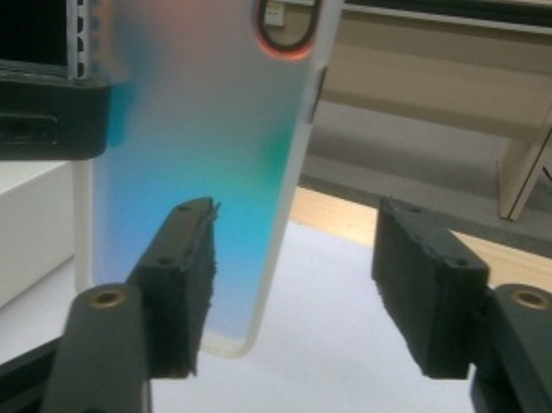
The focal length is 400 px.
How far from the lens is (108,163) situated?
5.40 inches

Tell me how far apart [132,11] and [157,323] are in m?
0.090

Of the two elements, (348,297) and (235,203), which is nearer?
(235,203)

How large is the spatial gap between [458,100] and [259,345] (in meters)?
1.460

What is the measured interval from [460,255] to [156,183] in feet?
0.321

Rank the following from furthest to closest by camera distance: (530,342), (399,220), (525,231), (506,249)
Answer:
1. (525,231)
2. (506,249)
3. (399,220)
4. (530,342)

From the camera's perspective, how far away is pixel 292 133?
11.3cm

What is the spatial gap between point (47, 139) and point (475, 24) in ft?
4.917

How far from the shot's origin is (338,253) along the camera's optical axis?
38.2 cm

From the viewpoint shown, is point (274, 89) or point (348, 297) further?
point (348, 297)

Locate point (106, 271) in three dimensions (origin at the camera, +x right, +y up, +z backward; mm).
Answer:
(-70, -27, -162)

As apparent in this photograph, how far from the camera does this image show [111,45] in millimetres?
118

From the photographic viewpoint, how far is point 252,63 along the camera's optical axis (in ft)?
0.359

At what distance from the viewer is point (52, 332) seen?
0.289m

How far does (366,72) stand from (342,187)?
0.482 metres

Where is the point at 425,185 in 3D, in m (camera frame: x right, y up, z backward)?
(0.667, 0.096, -1.824)

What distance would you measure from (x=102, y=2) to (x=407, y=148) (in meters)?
2.148

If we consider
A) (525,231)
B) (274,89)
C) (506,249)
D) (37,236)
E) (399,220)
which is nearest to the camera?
(399,220)

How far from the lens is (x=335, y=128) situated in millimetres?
2271

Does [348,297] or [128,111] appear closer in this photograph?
[128,111]

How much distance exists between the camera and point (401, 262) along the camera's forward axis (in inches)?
3.39

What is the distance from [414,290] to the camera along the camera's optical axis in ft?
0.265

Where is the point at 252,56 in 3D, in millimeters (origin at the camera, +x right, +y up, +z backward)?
(-7, 41, -109)
